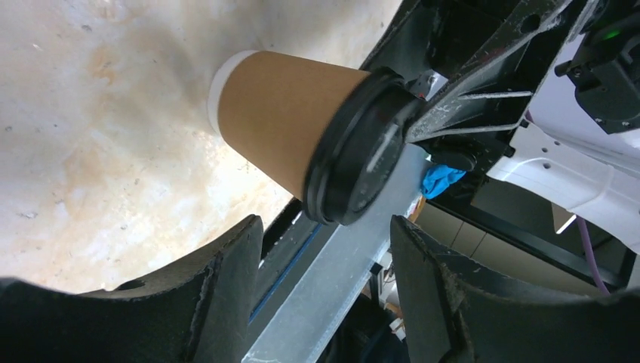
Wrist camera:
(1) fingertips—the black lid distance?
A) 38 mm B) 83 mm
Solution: A) 38 mm
